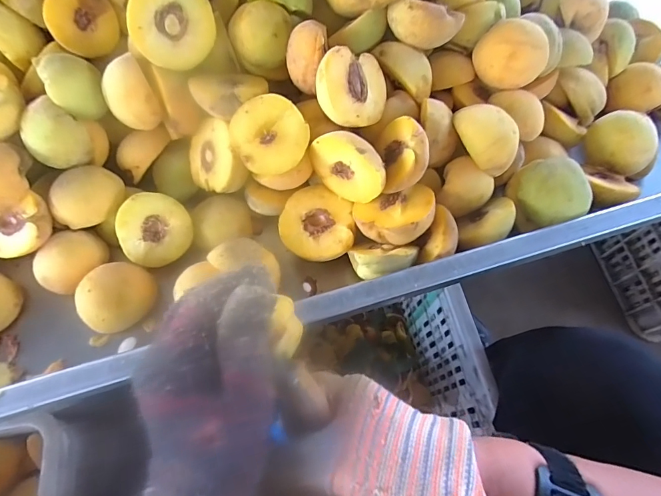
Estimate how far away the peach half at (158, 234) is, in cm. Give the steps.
Opposite edges: (114, 229), (193, 229)
Actual size ≈ 7.8 cm
Size in the image = 193 - 114 = 79 px
Focal length ≈ 400 px
Distance = focal length * actual size / size in the image = 400 * 7.8 / 79 = 39.5 cm
